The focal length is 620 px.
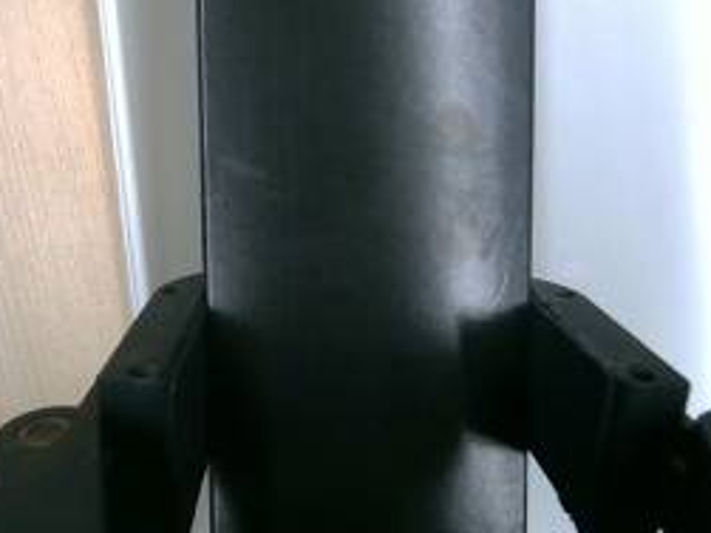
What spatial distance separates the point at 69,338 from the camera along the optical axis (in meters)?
0.161

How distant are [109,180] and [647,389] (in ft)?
0.443

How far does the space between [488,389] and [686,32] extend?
132 millimetres

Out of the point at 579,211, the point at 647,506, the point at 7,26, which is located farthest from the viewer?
the point at 579,211

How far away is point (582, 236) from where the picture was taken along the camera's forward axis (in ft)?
0.574

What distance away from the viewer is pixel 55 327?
16.0 cm

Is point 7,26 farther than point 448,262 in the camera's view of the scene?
Yes

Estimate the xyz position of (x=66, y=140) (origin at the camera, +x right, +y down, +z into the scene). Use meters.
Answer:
(-0.075, -0.033, 0.155)

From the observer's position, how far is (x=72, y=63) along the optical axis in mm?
153

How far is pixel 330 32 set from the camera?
0.286 feet

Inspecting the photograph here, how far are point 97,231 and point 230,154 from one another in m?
0.087

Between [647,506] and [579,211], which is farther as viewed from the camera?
[579,211]

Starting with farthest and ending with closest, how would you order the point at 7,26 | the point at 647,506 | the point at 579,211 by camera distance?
the point at 579,211 → the point at 7,26 → the point at 647,506

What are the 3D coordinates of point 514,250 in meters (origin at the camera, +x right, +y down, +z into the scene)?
(0.023, -0.002, 0.091)

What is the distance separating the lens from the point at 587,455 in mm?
77

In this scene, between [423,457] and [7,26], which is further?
[7,26]

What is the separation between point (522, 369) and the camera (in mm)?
91

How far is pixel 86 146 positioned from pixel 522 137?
115mm

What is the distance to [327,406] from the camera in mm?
88

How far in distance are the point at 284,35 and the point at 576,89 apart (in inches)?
4.24

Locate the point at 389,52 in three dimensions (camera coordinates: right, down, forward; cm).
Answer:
(0.5, -3.0, 8.8)

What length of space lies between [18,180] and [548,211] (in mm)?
141

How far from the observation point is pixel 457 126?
89 mm
